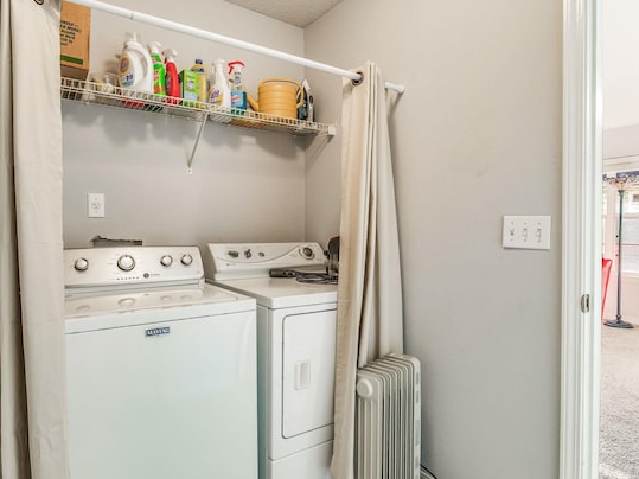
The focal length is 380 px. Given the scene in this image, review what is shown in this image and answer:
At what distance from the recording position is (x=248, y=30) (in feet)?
7.51

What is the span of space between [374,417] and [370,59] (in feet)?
5.63

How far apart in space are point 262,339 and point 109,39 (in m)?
1.63

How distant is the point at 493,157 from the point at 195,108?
4.37 ft

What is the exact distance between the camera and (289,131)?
238cm

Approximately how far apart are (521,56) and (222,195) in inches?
62.7

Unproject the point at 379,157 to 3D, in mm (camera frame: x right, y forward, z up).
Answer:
(262, 1684, 360)

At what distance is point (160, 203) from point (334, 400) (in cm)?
133

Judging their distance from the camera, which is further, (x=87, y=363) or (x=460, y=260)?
(x=460, y=260)

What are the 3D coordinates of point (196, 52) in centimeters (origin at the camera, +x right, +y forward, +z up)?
(-69, 210, 104)

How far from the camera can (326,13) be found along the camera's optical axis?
91.7 inches

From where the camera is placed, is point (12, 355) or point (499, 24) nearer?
point (12, 355)

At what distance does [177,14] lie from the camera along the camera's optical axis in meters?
2.04

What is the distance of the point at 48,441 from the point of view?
39.9 inches

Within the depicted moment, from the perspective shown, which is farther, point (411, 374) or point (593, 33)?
point (411, 374)

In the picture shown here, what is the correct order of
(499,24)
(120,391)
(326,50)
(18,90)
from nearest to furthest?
(18,90) → (120,391) → (499,24) → (326,50)

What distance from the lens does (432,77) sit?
1708 millimetres

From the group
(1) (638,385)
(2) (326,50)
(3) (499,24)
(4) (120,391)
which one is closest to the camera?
(4) (120,391)

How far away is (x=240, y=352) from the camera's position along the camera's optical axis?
4.69 feet

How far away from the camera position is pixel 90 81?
1.62 meters

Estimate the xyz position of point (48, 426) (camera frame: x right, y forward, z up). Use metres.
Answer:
(-0.73, 1.02, -0.50)

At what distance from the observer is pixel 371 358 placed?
5.52 ft

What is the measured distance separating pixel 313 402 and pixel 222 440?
387 millimetres
